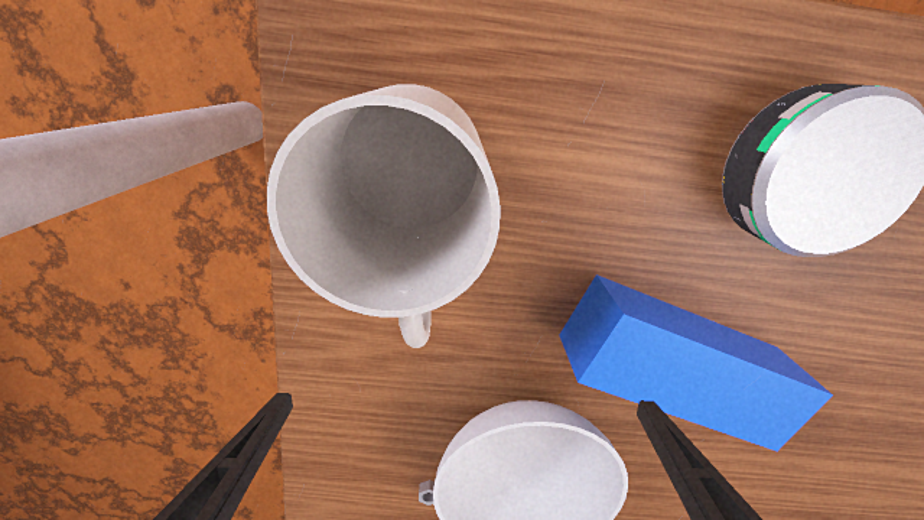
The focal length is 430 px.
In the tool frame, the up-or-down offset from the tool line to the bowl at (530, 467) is 18.0 cm down.
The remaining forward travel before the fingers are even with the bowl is 14.4 cm.
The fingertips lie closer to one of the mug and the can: the mug.
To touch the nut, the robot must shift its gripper 3.1 cm left, 21.1 cm down and 14.6 cm forward.
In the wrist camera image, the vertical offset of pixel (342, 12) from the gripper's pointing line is 12.3 cm up.
